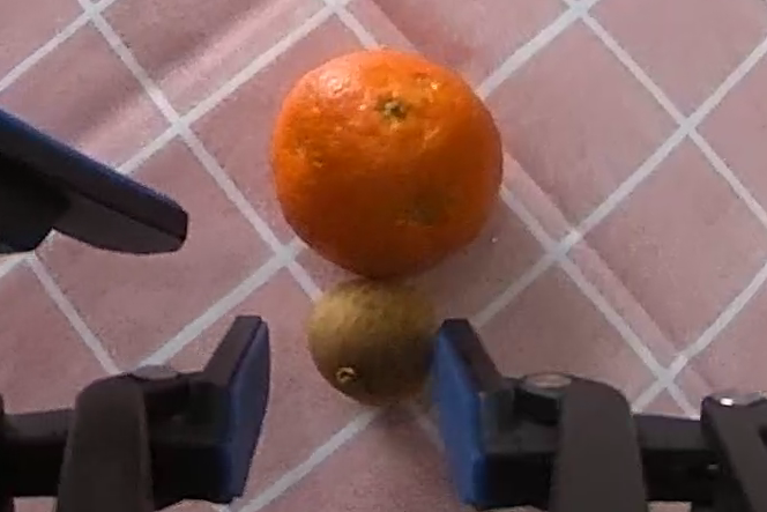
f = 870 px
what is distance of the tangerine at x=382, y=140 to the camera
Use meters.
Looks like 0.159 meters.
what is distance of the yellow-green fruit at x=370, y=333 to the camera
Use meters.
Looks like 0.160 meters.
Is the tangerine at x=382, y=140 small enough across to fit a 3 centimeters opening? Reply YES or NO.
NO
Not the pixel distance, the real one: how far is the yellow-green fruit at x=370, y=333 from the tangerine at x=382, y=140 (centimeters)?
Roughly 3.6 centimeters in a straight line.
